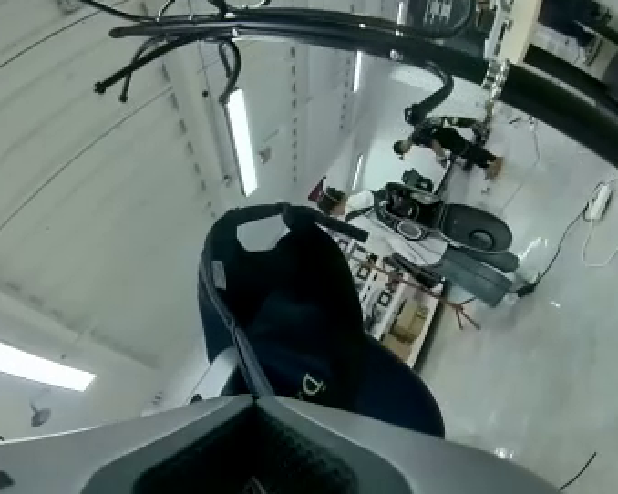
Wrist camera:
From the lens, the spot at (x=243, y=15) is about 0.33 m away.
The depth of the spot at (x=183, y=51) is 1.53 m.
By my estimate, the spot at (x=334, y=113) is 4.88 m from the camera.
The nearer to the camera, of the spot at (x=155, y=219) and the spot at (x=113, y=110), is the spot at (x=113, y=110).
The spot at (x=400, y=77) is at a depth of 5.50 m.
The distance from the camera to the spot at (x=398, y=72) comes out to 5.49 m.
